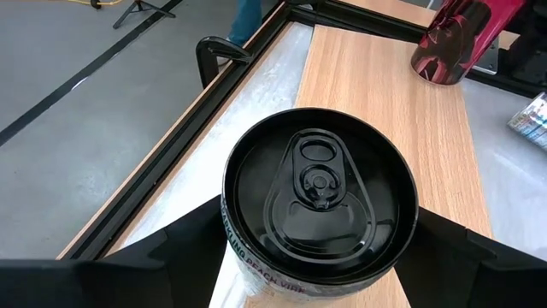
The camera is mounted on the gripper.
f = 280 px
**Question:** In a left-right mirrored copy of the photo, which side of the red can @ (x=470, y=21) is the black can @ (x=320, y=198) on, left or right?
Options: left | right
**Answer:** right

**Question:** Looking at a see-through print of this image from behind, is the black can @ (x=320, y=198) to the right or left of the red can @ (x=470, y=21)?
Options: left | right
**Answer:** right

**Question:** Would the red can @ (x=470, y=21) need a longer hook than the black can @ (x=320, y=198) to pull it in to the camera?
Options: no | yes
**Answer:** yes

